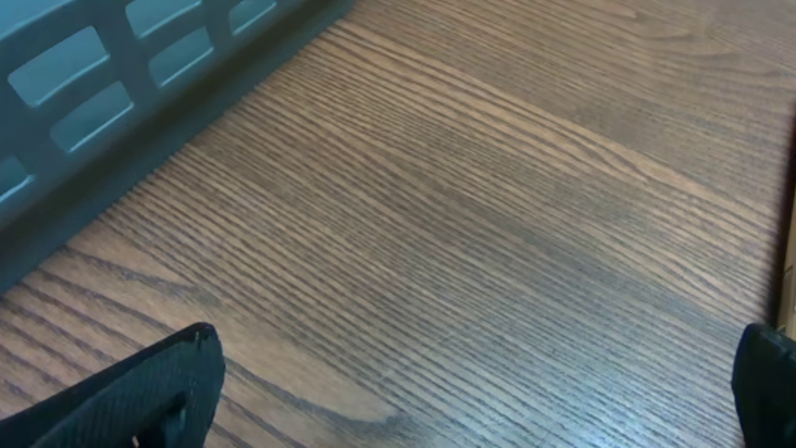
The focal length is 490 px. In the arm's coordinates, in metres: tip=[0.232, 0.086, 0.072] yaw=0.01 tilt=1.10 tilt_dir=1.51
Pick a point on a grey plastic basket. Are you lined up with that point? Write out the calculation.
Grey plastic basket: at (159, 5)
Spot straight below the gripper: (431, 429)
Gap right in the picture ≈ -0.106 m
Gap up in the picture ≈ 0.117 m
Picture right, in the arm's axes = (cos(yaw), sin(yaw)) = (cos(0.01), sin(0.01)) = (1.000, 0.010)
Picture up, in the arm's axes = (-sin(yaw), cos(yaw)) = (-0.010, 1.000)
Move = gap right × picture right + gap up × picture up = -0.106 × (1.000, 0.010) + 0.117 × (-0.010, 1.000) = (-0.107, 0.116) m
Goal = tip + move = (0.232, 0.086) + (-0.107, 0.116) = (0.125, 0.202) m
Distance to move = √((-0.107)² + 0.116²) = 0.158 m
Lined up (within 0.02 m)? 0.158 ≥ 0.02, so no
